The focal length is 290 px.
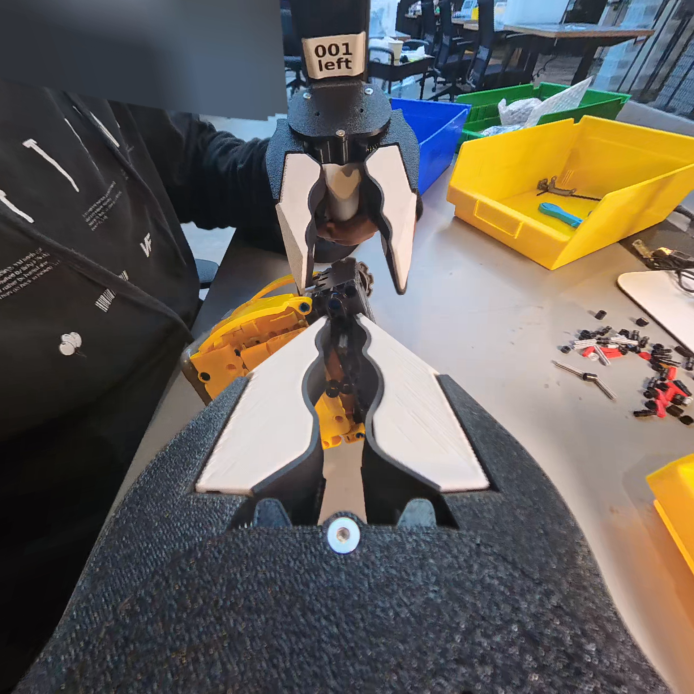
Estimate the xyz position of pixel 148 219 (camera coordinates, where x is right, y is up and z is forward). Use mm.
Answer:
(-196, 126, 287)

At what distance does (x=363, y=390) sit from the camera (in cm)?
14.8

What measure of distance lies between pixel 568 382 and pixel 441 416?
0.27 meters

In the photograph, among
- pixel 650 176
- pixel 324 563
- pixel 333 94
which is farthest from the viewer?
pixel 650 176

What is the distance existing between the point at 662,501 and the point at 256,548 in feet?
0.83

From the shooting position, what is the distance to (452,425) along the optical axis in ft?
0.26

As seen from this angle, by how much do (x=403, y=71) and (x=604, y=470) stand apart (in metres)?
2.42

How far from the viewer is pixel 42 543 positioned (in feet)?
0.68

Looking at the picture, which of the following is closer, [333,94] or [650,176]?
[333,94]

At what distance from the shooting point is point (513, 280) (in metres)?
0.37

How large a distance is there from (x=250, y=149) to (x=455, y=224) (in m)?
0.32

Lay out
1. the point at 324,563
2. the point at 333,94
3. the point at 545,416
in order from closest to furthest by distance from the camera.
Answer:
the point at 324,563
the point at 333,94
the point at 545,416

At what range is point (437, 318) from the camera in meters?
0.33

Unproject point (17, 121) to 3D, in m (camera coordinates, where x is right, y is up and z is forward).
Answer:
(-0.208, 0.142, 0.184)

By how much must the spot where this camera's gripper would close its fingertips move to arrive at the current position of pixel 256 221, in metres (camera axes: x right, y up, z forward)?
(-0.122, 0.154, 0.238)

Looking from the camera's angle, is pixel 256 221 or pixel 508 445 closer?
pixel 508 445

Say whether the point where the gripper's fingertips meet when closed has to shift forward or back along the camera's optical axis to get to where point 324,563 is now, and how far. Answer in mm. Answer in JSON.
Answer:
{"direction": "back", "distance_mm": 105}

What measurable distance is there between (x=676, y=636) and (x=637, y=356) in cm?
22.6

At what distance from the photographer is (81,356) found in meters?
0.21

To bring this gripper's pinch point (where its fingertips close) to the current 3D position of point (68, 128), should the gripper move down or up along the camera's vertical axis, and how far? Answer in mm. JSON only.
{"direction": "up", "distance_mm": 147}

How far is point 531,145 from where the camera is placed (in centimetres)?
47.9

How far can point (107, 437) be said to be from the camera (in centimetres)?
22.7

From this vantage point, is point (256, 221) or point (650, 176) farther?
point (650, 176)

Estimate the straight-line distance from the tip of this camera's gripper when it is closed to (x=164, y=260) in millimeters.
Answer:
252

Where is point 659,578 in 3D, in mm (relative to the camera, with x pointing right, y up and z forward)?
(192, -142, 179)

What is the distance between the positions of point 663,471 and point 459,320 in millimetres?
196

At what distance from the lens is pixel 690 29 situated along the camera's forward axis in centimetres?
334.3
